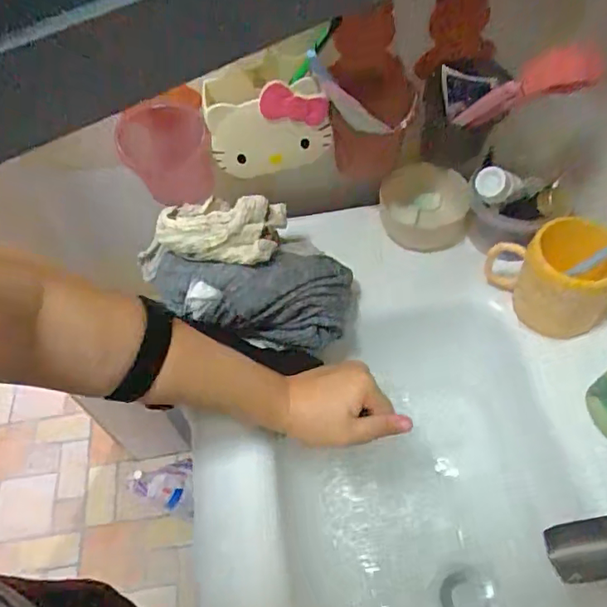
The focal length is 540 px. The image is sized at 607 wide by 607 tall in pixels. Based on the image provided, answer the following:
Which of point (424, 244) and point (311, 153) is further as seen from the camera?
point (424, 244)

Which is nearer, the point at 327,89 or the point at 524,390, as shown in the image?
the point at 327,89

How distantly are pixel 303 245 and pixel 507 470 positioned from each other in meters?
0.336

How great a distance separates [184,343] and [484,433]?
0.370 m

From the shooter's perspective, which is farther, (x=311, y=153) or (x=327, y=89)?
(x=311, y=153)

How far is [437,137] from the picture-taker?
58.4 centimetres

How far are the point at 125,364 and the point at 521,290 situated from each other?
0.399 m

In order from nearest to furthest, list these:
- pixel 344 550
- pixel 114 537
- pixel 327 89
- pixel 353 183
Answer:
pixel 327 89 < pixel 344 550 < pixel 353 183 < pixel 114 537

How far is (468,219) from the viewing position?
2.061 ft

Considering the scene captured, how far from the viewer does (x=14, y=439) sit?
1428mm

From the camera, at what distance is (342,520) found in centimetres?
57.9

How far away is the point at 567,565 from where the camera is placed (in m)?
0.357

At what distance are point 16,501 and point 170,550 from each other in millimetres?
430

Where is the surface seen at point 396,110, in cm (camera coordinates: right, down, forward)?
(9.5, -19.6, 54.7)

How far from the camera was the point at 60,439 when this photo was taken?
142.6cm

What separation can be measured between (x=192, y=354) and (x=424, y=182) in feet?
1.272

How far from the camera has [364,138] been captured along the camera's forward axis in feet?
1.895

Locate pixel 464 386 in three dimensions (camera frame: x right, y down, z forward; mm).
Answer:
(188, 97, 625)

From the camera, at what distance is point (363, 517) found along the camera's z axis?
0.581 meters

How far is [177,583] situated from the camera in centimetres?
121.5

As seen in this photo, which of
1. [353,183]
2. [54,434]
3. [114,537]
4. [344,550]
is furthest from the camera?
[54,434]

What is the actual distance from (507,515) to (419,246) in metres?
0.315

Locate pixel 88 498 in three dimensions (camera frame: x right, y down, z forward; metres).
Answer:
(-0.541, 0.491, 1.349)
